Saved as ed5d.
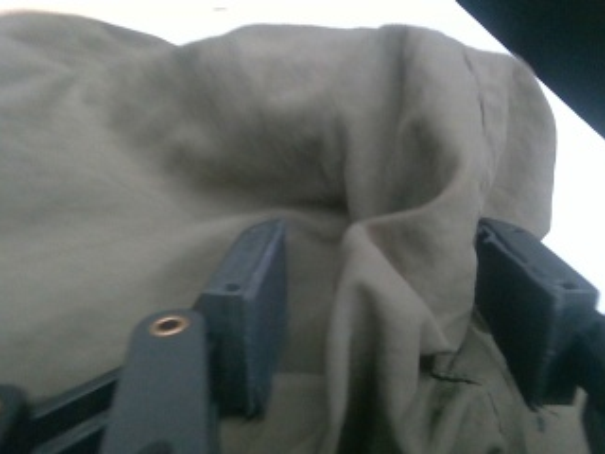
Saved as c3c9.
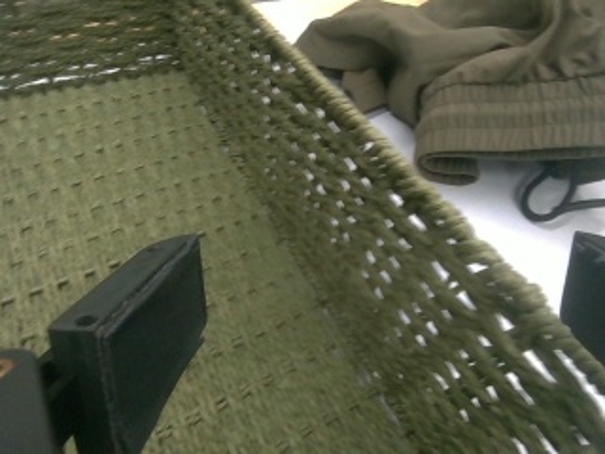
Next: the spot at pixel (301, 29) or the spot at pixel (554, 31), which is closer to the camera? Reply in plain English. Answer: Measured from the camera, the closer of the spot at pixel (301, 29) and the spot at pixel (554, 31) is the spot at pixel (554, 31).
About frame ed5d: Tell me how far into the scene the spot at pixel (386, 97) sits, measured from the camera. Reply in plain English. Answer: The spot at pixel (386, 97) appears at a camera distance of 95 millimeters.
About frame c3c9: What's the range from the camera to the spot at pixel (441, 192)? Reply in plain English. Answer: The spot at pixel (441, 192) is at a depth of 297 millimeters.
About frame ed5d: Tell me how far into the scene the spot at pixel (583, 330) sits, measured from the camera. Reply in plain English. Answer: In camera coordinates, the spot at pixel (583, 330) has a depth of 64 millimeters.
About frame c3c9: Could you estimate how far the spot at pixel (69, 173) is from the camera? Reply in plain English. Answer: The spot at pixel (69, 173) sits 278 millimeters from the camera.
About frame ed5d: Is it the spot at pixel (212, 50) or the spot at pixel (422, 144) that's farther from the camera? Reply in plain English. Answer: Comparing the spot at pixel (422, 144) and the spot at pixel (212, 50), the more distant object is the spot at pixel (212, 50).
